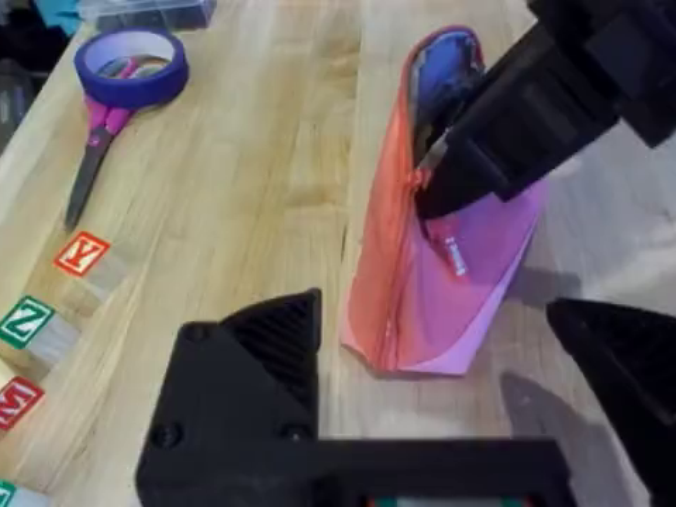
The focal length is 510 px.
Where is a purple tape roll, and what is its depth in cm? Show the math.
Pixel: (149, 90)
Edges: (79, 78), (185, 58)
Size in the image = sqrt((185 - 79)**2 + (78 - 58)**2) = 108 px
Real size ~ 9.3 cm
Depth = focal length * real size / size in the image = 510 * 9.3 / 108 = 43.9 cm
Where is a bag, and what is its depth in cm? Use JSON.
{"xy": [437, 265], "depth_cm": 26.4}
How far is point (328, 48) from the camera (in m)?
0.488
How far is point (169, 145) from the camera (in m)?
0.439
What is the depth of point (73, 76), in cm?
51.8
